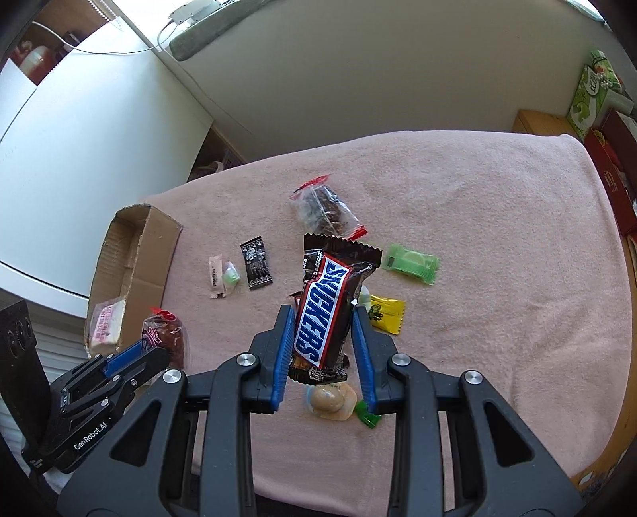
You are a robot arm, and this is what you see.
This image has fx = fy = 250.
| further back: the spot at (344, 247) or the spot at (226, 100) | spot at (226, 100) |
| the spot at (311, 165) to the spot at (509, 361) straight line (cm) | 28.4 |
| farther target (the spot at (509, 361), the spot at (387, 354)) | spot at (509, 361) |
